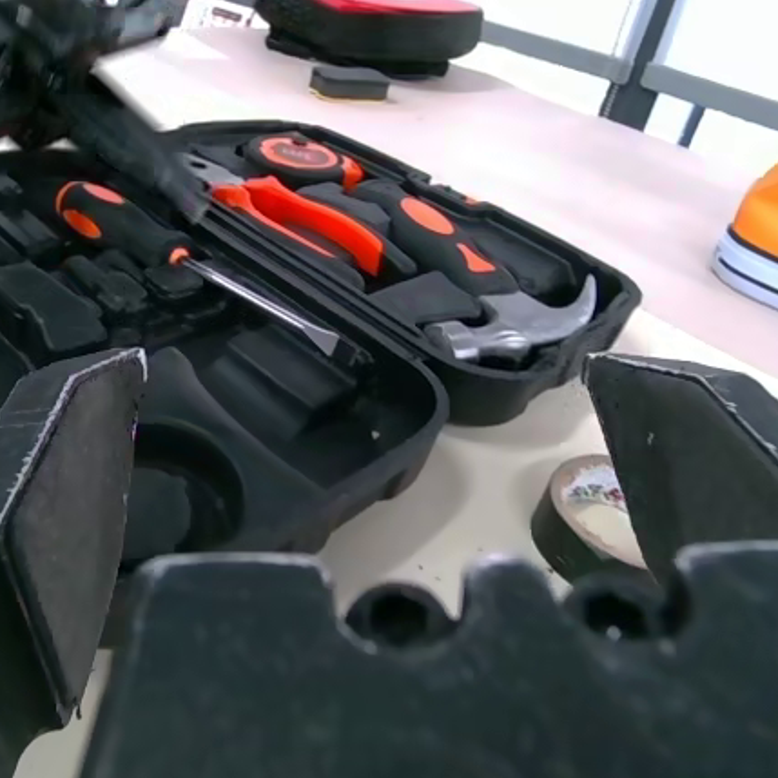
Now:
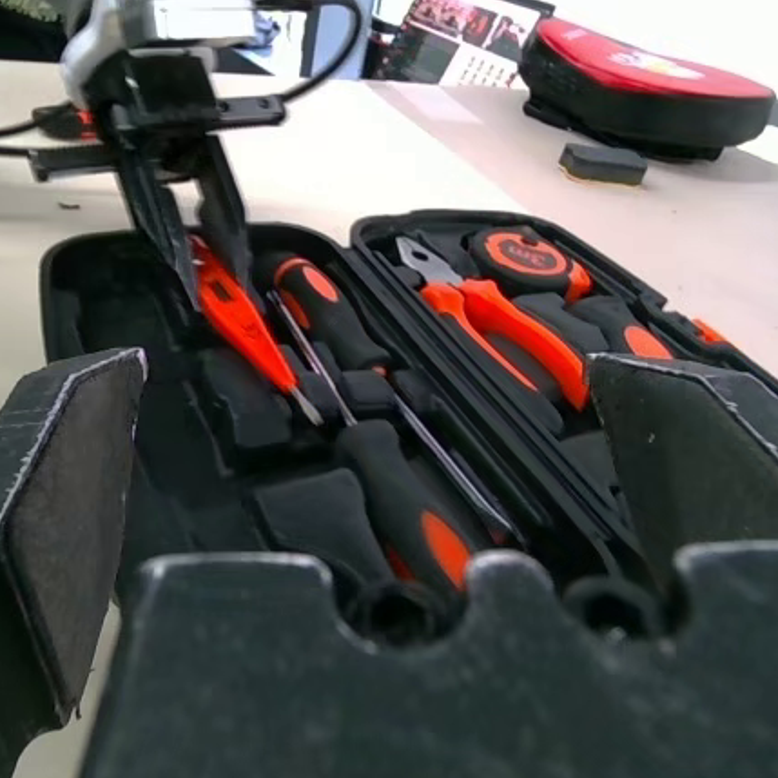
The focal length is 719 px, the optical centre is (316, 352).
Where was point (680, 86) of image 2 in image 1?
[405, 5]
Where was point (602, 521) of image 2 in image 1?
[416, 347]
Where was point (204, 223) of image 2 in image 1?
moved
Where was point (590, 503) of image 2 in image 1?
[404, 333]
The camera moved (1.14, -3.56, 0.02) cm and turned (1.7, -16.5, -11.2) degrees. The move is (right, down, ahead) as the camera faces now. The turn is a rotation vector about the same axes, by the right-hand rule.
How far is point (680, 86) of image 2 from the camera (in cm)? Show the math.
Match in image 1: (405, 5)
Lens distortion: small
Without the rotation = (405, 5) rotated by (-1.7, 16.5, 11.2) degrees = (697, 46)
Disparity in y = 46 − 86 = -40 px
Pixels from centre = 46 − 352 = -306 px
Depth = (focal length × move down − pixels from centre × move ahead) ÷ disparity = (719 × (-3.56) − (-306) × 0.02) ÷ (-40) = (-2559.64 − (-6.12)) ÷ (-40) = -2553.52 ÷ (-40) = 63.8 cm
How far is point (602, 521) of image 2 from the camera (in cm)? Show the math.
Match in image 1: (416, 347)
Lens distortion: small
Without the rotation = (416, 347) rotated by (-1.7, 16.5, 11.2) degrees = (638, 412)
Disparity in y = 412 − 521 = -109 px
Pixels from centre = 412 − 352 = 60 px
Depth = (focal length × move down − pixels from centre × move ahead) ÷ disparity = (719 × (-3.56) − 60 × 0.02) ÷ (-109) = (-2559.64 − 1.2) ÷ (-109) = -2560.84 ÷ (-109) = 23.5 cm
